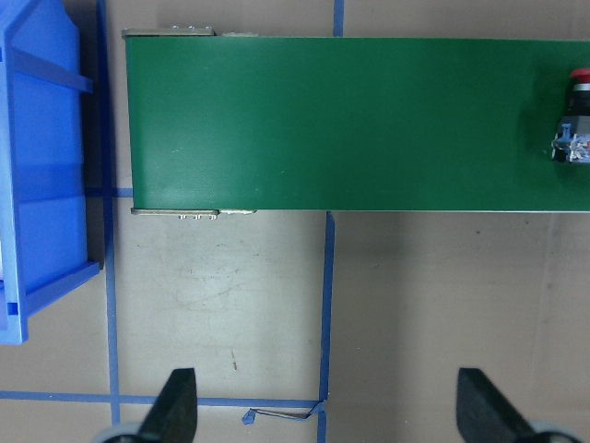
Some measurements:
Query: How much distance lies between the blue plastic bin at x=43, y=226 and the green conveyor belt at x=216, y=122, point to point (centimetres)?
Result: 17.7 cm
